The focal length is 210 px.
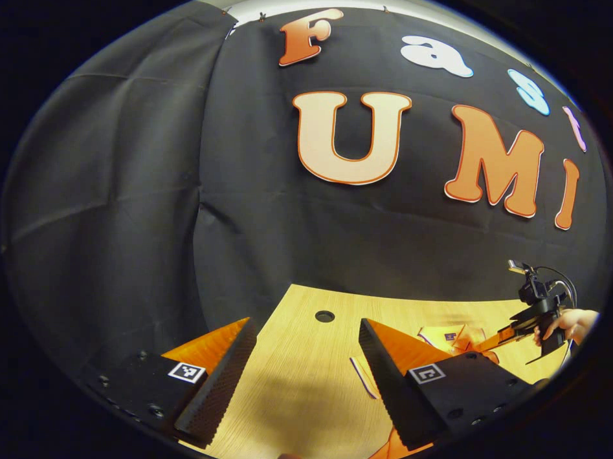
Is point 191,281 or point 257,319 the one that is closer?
point 191,281

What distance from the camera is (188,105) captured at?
0.442 m

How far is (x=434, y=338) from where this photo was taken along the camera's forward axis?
394 millimetres

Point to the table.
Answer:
(294, 397)

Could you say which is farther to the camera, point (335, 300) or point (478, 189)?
point (335, 300)

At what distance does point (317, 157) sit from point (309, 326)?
53.9 centimetres

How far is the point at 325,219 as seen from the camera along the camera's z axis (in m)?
0.628

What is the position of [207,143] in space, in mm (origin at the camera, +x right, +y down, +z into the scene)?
(-306, -304, 536)

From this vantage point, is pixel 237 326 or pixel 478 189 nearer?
pixel 237 326

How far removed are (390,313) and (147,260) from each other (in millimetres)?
717

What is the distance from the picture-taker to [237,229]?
61.8cm

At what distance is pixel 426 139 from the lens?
441 mm

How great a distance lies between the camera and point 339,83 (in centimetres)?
47.3

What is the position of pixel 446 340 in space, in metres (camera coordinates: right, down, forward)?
(0.369, 0.329, 0.374)

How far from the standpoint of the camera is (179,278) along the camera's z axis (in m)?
0.525

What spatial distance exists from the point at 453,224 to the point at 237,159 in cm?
67.7

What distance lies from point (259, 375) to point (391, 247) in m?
0.524

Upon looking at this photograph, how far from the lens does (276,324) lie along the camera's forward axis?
1.597 ft
